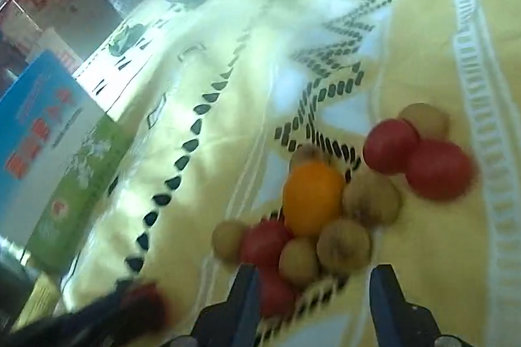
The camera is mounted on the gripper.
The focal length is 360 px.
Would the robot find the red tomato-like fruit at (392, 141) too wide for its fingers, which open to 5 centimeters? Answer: no
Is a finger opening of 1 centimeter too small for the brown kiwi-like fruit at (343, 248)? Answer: yes
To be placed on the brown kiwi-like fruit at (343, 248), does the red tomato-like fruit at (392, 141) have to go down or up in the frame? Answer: down
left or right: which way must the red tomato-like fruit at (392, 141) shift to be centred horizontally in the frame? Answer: left
